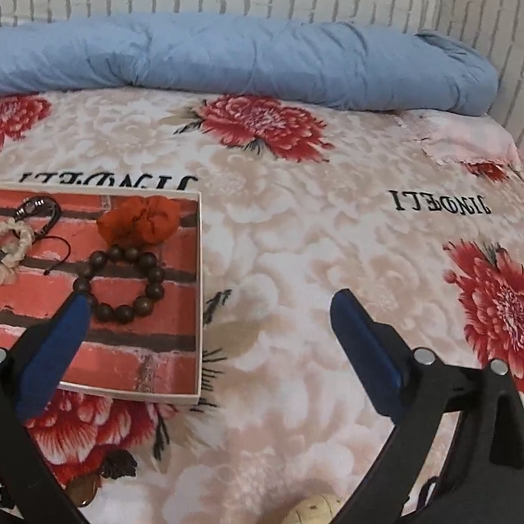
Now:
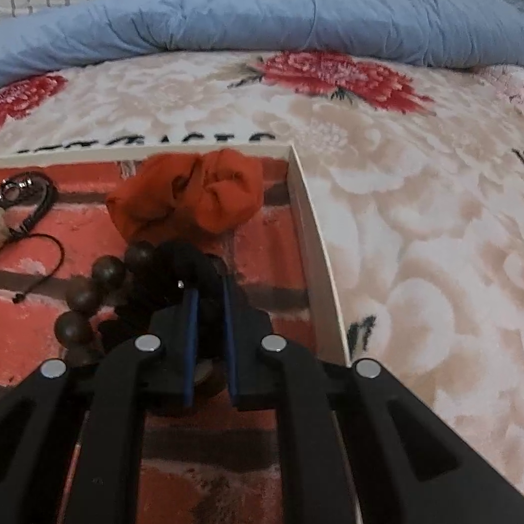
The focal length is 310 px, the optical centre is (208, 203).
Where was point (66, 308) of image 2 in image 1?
[76, 277]
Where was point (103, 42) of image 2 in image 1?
[81, 75]
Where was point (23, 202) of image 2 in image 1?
[37, 214]
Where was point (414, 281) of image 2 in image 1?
[259, 275]
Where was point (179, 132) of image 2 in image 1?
[136, 173]
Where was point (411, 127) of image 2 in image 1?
[298, 175]
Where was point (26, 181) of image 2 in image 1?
[40, 201]
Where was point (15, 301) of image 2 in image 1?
[44, 274]
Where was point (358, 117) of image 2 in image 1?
[256, 168]
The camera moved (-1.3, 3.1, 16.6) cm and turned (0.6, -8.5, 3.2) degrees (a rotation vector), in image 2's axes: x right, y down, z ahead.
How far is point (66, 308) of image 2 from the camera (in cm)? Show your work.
Same point in image 1: (76, 277)
Lens distortion: too large to triangulate
Depth: about 15.1 cm
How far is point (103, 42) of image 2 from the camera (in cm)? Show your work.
Same point in image 1: (81, 75)
Lens distortion: too large to triangulate
Depth: about 52.3 cm
